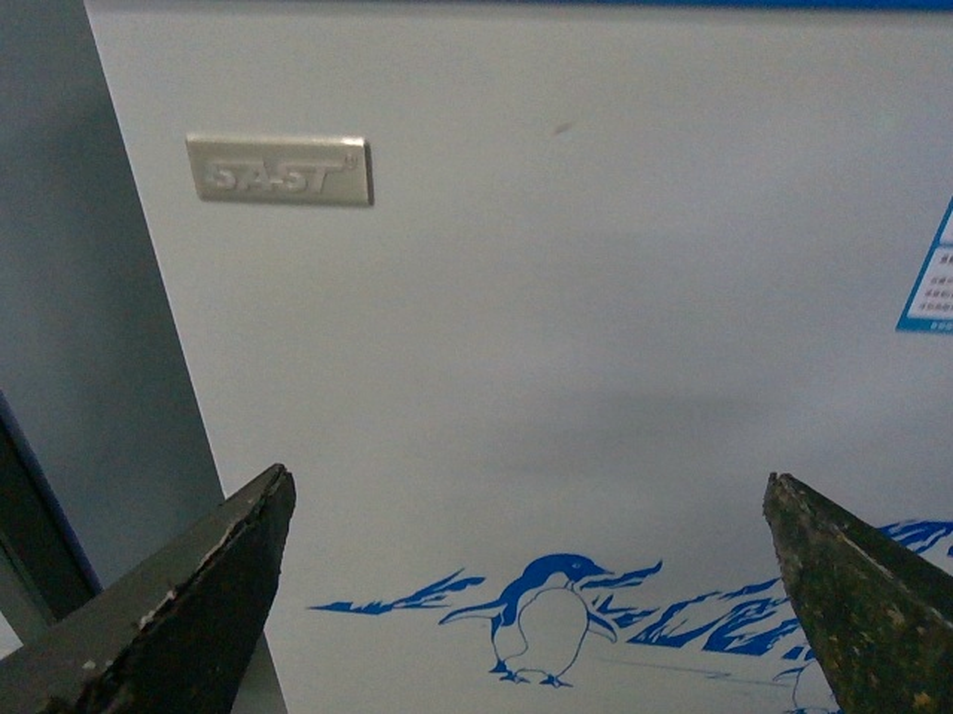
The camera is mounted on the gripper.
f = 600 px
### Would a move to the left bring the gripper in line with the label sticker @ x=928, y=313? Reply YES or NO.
NO

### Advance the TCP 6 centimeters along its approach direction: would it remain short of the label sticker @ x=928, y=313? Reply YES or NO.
YES

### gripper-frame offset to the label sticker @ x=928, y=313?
right 17.5 centimeters, down 3.2 centimeters, forward 13.9 centimeters

